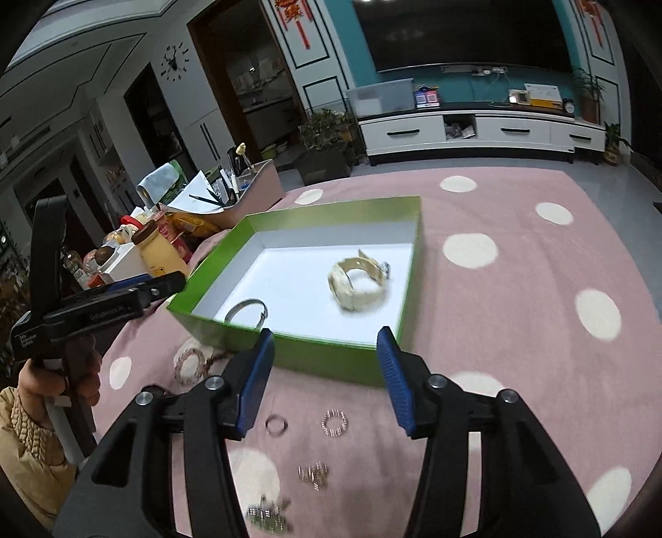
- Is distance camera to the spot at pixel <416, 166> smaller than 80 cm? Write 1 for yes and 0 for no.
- 0
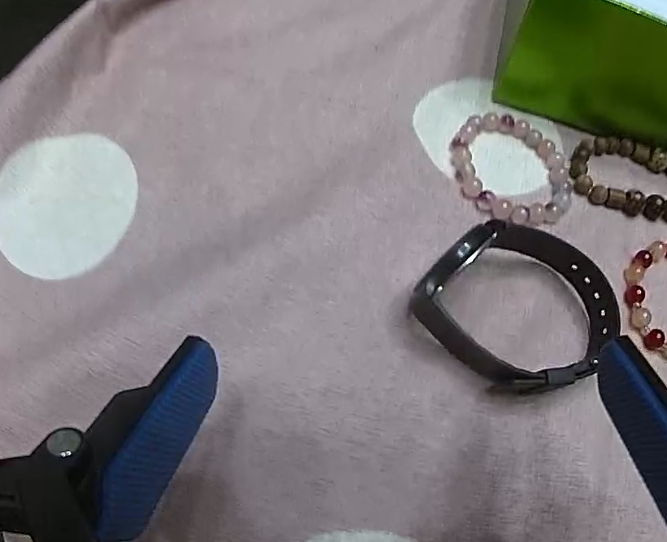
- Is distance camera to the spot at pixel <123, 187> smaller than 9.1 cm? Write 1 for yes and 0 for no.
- 0
